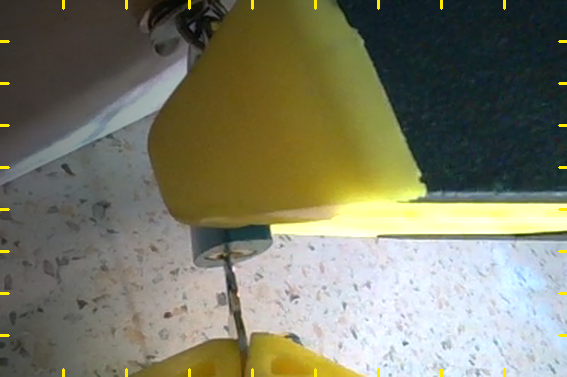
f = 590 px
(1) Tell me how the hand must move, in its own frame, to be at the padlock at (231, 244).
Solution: 0 centimetres to the left, 2 centimetres up, 1 centimetre forward
